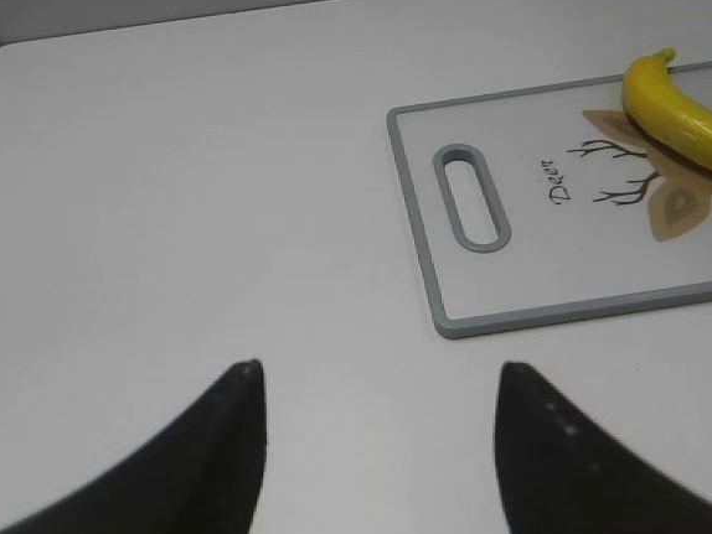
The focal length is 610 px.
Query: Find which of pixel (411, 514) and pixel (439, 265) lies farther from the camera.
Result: Pixel (439, 265).
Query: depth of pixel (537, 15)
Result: Roughly 592 mm.
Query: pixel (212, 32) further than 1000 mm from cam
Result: No.
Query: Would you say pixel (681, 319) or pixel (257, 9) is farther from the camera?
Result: Pixel (257, 9).
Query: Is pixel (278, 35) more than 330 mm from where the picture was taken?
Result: Yes.
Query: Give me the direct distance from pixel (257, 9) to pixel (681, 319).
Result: Roughly 514 mm.
